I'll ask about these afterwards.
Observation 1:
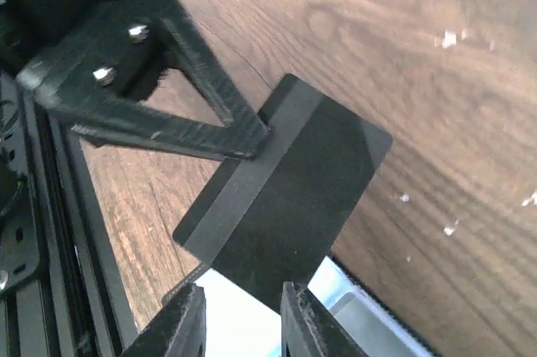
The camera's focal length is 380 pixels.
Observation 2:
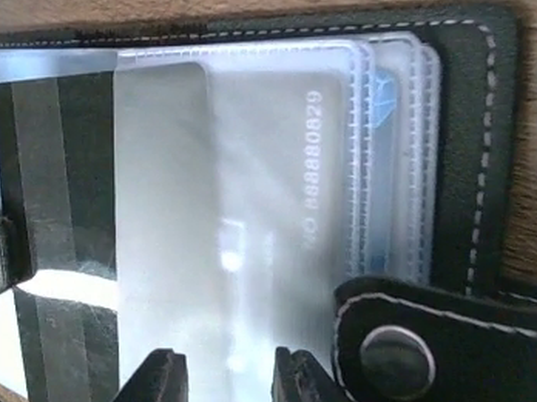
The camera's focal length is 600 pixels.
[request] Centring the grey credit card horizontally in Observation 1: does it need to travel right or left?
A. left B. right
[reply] A. left
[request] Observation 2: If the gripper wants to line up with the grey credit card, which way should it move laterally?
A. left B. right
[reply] A. left
